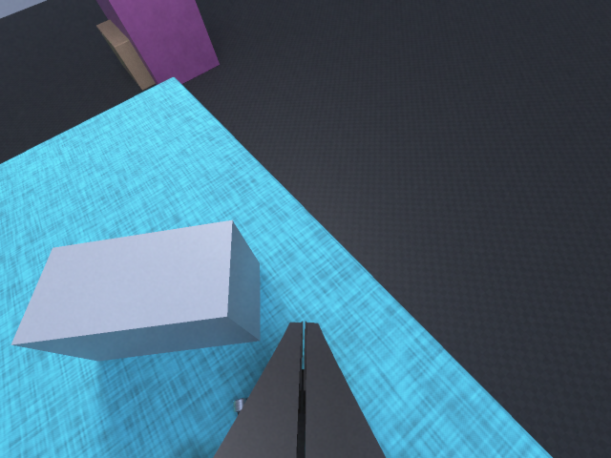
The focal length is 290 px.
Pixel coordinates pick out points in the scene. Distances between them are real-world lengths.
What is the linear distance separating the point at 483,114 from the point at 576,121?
33.7cm

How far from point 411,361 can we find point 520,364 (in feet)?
2.810

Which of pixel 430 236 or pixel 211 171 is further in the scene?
pixel 430 236

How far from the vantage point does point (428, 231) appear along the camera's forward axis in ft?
3.291

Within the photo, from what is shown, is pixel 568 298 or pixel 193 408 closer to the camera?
pixel 193 408

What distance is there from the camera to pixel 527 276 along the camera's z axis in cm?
88.0

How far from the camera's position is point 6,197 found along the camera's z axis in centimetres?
25.2

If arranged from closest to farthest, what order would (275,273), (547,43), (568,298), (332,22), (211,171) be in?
(275,273) → (211,171) → (568,298) → (547,43) → (332,22)

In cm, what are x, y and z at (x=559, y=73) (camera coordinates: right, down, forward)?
(116.6, -71.1, 133.0)

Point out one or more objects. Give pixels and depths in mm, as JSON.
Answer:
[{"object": "block", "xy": [146, 295], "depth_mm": 127}]

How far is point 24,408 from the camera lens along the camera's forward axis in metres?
0.157

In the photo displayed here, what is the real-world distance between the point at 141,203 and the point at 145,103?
0.138m

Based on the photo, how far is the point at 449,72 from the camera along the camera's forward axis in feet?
4.731

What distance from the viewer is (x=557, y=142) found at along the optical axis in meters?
1.128

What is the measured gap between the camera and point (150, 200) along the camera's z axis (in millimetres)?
226

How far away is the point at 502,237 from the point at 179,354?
3.518ft

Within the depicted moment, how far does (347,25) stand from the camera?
1.829 meters

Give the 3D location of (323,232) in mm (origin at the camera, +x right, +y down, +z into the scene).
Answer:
(12, 2, 190)
